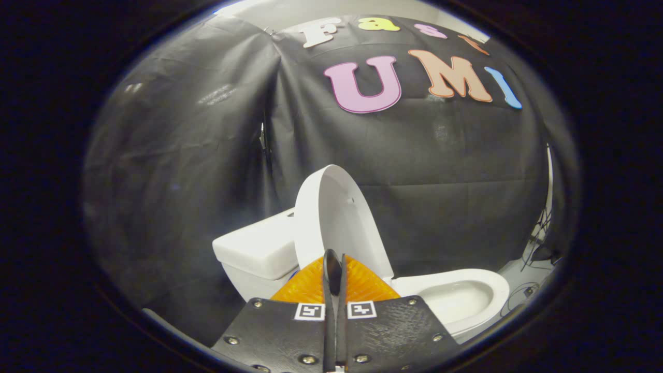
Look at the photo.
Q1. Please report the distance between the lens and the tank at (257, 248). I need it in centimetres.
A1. About 15.7 cm.

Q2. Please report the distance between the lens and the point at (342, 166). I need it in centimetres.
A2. About 65.3 cm.

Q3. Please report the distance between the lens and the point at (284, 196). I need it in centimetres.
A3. About 61.2 cm.

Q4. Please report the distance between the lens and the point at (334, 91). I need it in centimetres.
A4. About 59.2 cm.

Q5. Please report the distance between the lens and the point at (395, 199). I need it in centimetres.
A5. About 60.7 cm.

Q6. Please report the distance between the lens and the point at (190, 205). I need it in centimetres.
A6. About 33.0 cm.

